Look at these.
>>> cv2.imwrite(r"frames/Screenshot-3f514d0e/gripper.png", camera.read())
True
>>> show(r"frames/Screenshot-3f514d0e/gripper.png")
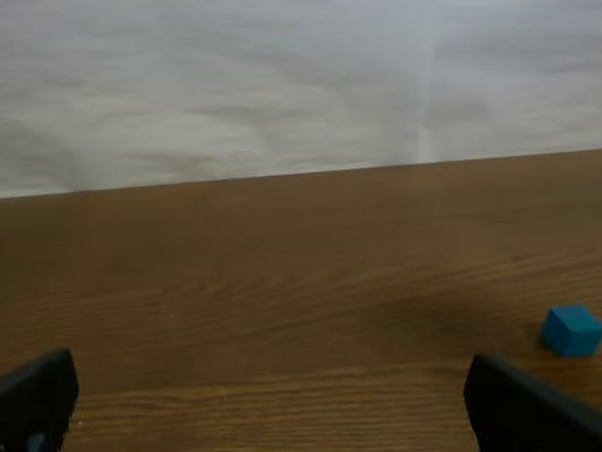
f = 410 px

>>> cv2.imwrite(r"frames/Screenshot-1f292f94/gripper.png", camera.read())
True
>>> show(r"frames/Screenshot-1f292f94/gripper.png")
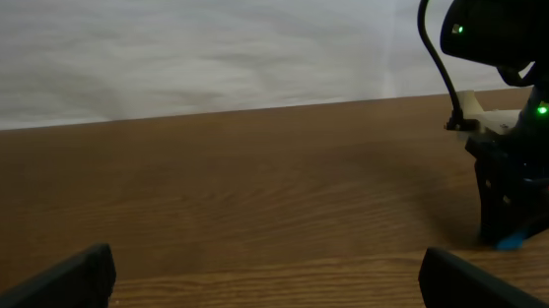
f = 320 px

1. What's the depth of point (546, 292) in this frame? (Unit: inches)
About 10.6 in
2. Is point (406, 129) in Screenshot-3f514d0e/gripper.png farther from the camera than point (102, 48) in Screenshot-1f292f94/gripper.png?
Yes
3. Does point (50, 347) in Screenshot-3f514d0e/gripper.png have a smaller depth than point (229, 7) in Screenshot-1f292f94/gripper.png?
Yes
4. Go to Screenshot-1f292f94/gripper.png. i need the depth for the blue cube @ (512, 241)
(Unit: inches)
About 12.1 in
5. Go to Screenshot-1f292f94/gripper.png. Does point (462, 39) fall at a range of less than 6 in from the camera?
No
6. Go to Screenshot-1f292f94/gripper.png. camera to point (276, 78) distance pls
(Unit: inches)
About 24.0 in
